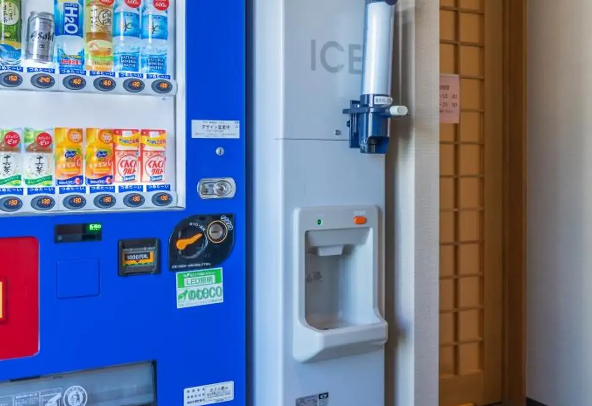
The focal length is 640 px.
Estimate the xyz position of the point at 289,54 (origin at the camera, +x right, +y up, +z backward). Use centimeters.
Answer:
(-2, 47, -201)

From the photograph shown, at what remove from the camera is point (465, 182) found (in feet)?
11.4

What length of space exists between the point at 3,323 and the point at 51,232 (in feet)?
0.89

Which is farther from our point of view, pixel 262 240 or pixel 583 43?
pixel 583 43

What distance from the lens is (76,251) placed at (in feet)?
5.87

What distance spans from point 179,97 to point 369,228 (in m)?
0.76

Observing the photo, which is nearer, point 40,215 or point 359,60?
point 40,215

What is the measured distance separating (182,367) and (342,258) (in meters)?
0.65

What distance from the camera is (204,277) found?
2000 millimetres

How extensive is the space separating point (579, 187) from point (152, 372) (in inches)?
89.1

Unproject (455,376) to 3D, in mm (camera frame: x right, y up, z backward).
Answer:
(833, -908, -3513)

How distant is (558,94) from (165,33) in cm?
220

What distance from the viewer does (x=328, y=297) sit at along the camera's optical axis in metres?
2.25

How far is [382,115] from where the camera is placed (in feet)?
6.81

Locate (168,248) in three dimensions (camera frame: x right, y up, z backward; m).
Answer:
(-0.38, -0.13, -1.93)

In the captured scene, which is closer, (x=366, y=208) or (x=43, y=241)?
(x=43, y=241)

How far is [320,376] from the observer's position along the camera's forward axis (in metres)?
2.14

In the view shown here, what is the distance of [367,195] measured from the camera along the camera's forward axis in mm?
2195

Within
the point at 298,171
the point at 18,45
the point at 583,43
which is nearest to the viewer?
the point at 18,45

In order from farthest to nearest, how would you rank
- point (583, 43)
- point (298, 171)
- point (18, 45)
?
point (583, 43)
point (298, 171)
point (18, 45)

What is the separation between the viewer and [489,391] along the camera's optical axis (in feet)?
11.9

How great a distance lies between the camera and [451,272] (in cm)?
346

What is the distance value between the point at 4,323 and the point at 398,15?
5.18 ft
